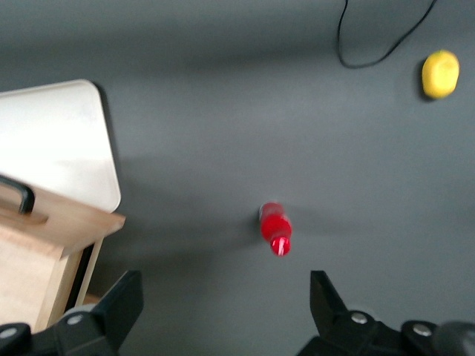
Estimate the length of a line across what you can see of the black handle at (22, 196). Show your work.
Real size ≈ 4.3 cm
Edges: (11, 178), (31, 210)
Apparent size = √((31 - 11)² + (210 - 178)²) = 38 px
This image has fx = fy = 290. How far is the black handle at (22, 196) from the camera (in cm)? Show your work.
Depth = focal length × real size / apparent size = 290 × 4.3 / 38 = 32.8 cm
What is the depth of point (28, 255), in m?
0.33
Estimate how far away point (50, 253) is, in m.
0.28
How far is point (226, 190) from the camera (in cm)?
59.2
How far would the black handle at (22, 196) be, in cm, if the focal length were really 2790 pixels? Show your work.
Depth = focal length × real size / apparent size = 2790 × 4.3 / 38 = 315.7 cm
